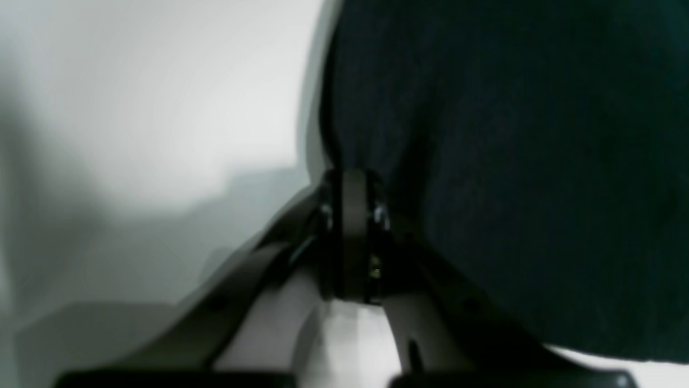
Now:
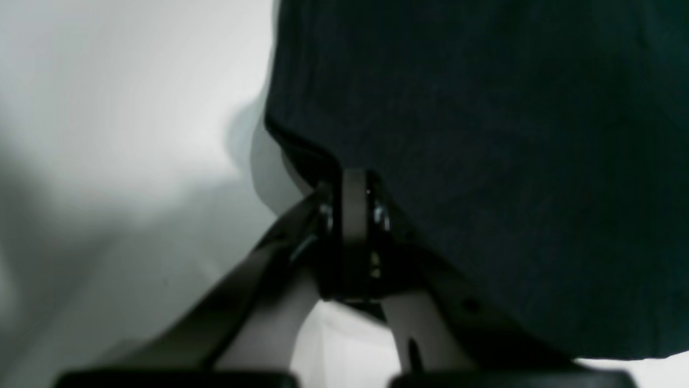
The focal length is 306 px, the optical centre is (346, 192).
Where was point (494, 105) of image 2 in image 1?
[594, 137]
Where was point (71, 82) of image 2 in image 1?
[39, 13]
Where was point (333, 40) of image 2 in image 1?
[406, 18]
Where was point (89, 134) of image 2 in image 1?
[52, 89]
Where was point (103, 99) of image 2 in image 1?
[80, 44]
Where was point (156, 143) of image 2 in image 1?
[146, 117]
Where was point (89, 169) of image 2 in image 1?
[43, 138]
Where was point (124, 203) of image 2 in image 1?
[86, 194]
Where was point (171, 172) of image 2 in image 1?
[161, 161]
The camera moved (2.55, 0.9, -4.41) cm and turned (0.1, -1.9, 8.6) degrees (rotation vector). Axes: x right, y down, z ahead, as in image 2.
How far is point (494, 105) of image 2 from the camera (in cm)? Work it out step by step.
Same point in image 1: (594, 137)
Lens distortion: small
Corrected for the turn = (594, 137) rotated by (-0.1, 1.9, -8.6) degrees = (600, 98)
Disparity in x = 600 - 494 = 106 px
Pixels from centre = 600 - 346 = 254 px
Depth = (focal length * move right - pixels from centre * move ahead) / disparity = (306 * 2.55 - 254 * (-4.41)) / 106 = (780.3 - (-1120.14)) / 106 = 1900.44 / 106 = 17.9 cm
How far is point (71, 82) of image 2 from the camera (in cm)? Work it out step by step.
Same point in image 1: (39, 13)
Lens distortion: too large to triangulate
Estimated depth ≈ 16.4 cm
